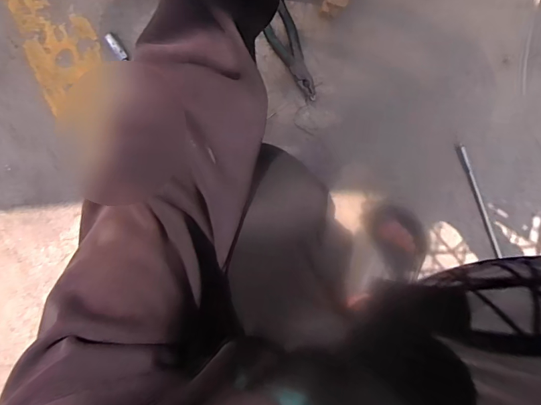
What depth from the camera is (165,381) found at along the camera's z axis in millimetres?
247

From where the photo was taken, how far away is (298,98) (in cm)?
70.4

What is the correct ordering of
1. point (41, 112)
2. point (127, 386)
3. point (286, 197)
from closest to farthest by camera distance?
point (127, 386) < point (286, 197) < point (41, 112)

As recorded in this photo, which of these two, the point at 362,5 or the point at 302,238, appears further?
the point at 362,5

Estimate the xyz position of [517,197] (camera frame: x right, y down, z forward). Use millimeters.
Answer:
(431, -15, 799)

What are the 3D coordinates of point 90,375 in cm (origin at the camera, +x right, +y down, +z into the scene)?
(-10.1, 9.5, 22.6)

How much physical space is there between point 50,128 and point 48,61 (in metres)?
0.119

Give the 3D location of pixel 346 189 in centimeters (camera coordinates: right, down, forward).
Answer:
(13.1, -2.6, 76.2)

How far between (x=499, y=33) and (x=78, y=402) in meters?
0.803

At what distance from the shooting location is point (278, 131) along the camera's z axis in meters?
0.710

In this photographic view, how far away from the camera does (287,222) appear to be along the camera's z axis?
1.262 ft

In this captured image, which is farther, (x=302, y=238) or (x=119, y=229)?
(x=302, y=238)

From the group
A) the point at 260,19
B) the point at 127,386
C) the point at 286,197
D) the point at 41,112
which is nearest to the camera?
the point at 127,386

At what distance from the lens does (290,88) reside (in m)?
0.700

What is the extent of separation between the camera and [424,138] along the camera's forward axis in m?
0.764

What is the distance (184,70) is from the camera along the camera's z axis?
0.271m

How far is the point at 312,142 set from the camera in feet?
2.396

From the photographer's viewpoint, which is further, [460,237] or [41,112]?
[460,237]

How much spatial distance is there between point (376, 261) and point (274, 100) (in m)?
0.318

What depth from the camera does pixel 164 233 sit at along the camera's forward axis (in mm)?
284

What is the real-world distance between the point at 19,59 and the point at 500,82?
82.0cm

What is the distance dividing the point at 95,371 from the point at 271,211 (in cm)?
19.6

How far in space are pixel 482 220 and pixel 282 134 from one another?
0.391m
